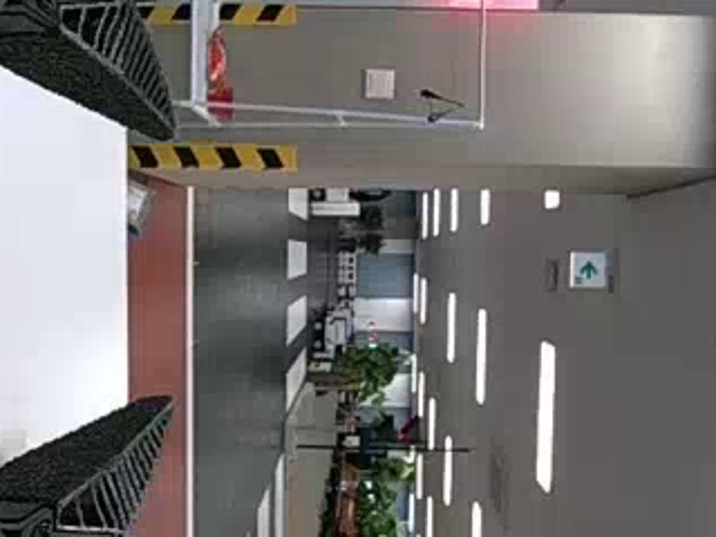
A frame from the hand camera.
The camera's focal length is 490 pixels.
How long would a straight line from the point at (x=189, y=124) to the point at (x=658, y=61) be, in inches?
Approx. 81.1 inches

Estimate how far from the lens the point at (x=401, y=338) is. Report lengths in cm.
Approx. 1256.3 centimetres

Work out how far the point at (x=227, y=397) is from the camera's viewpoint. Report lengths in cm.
Approx. 410.2 centimetres

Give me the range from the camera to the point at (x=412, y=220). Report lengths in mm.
Approx. 12519 millimetres

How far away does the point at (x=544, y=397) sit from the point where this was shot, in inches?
Approx. 162.6 inches

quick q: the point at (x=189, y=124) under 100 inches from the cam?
Yes

